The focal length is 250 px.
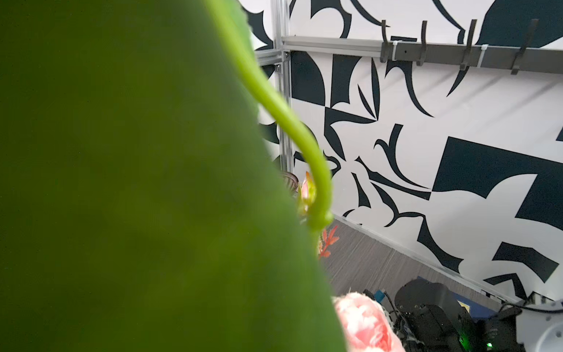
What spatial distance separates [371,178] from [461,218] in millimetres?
234

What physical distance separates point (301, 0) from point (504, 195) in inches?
25.19

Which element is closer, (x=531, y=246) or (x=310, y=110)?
(x=531, y=246)

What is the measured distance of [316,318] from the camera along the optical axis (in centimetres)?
7.9

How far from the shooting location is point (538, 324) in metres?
0.21

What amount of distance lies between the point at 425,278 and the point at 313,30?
64.3cm

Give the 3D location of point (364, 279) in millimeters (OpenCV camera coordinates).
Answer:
(200, 230, 559)

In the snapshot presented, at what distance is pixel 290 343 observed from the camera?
64 millimetres

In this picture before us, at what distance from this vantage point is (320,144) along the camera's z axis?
0.76m

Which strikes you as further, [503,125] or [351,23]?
[351,23]

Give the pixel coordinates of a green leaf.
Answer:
(101, 196)

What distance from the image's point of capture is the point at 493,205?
1.571 ft

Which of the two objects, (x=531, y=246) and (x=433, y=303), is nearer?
(x=433, y=303)

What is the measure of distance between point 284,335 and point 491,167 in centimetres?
58.8

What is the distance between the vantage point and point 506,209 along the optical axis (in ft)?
1.53

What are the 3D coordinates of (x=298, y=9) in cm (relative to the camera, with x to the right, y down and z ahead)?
(4.9, -40.7, 64.4)

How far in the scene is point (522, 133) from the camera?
405 mm

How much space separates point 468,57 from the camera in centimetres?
39.7
